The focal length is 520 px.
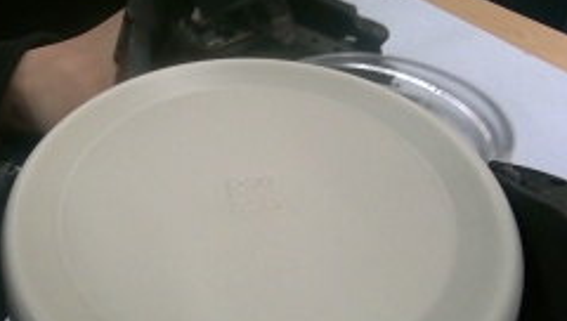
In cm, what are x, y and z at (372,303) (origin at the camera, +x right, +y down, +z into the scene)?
(1.1, 1.9, 7.0)

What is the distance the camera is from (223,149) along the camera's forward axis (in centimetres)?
8.6

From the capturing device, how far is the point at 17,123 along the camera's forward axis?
237 mm

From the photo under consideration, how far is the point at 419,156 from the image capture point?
90 mm

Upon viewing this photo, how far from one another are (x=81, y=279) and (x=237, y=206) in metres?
0.025

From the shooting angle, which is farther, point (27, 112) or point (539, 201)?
point (27, 112)

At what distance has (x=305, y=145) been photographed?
0.292 feet

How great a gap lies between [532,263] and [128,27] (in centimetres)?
13.7

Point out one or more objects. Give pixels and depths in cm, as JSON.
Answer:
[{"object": "round cream lid", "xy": [256, 237], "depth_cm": 7.6}]

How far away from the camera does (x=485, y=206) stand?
84mm

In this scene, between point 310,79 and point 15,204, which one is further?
point 310,79

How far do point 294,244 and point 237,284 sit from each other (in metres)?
0.011

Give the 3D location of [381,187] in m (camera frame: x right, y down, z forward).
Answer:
(0.015, 0.004, 0.084)

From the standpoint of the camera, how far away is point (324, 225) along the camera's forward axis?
0.257ft

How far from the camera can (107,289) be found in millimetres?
67

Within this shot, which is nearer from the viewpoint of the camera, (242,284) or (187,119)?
(242,284)

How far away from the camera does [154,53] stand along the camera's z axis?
0.555ft
